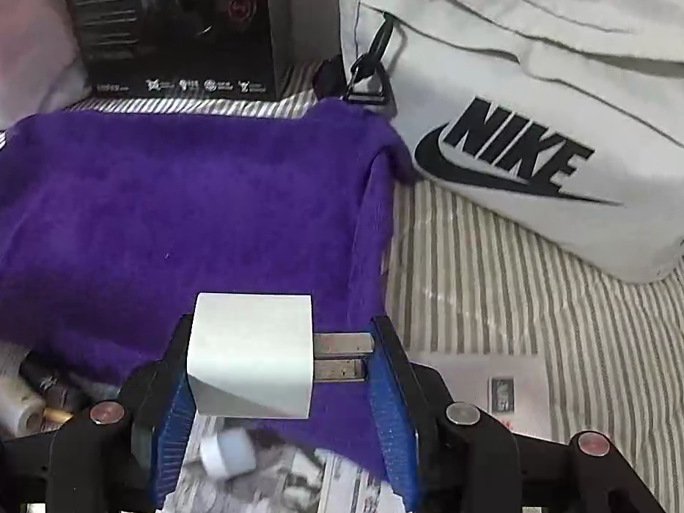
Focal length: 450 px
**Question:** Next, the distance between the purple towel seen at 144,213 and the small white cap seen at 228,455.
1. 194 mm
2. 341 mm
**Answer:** 1.

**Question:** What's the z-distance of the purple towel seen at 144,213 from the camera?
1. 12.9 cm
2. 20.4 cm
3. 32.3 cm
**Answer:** 3.

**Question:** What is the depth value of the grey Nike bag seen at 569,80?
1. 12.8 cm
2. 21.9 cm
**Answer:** 2.

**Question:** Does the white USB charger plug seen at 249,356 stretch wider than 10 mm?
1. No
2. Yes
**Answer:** 2.

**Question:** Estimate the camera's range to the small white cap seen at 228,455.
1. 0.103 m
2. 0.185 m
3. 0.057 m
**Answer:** 2.

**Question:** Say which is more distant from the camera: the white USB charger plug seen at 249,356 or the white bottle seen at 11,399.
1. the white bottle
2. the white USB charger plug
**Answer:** 1.

